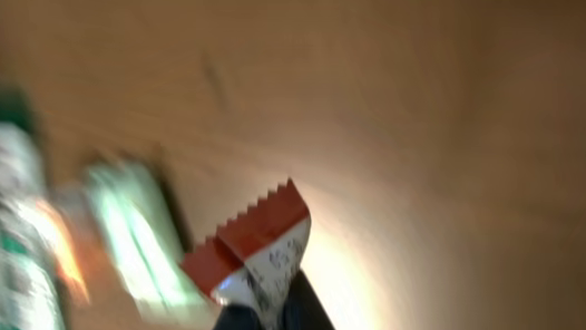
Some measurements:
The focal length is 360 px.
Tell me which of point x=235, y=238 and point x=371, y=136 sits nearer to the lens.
Point x=235, y=238.

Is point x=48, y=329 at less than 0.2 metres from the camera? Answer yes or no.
No.

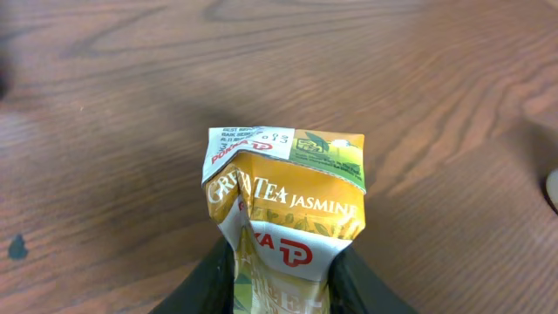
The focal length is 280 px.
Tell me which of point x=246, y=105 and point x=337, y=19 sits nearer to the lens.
Point x=246, y=105.

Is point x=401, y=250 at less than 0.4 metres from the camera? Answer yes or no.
Yes.

